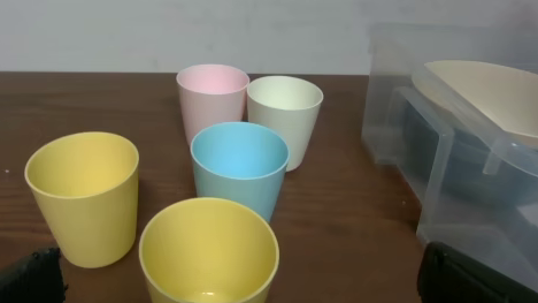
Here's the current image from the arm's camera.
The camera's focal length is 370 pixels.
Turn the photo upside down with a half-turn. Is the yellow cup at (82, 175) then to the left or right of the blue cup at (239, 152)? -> right
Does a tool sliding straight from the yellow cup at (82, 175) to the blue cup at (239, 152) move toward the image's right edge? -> yes
